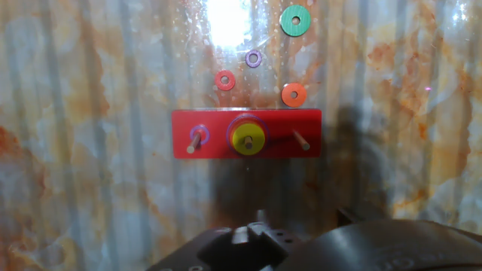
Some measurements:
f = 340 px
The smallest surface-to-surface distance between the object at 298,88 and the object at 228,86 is 6 cm.
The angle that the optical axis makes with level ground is 78°.
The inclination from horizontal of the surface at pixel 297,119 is 0°.
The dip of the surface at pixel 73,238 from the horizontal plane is 0°.
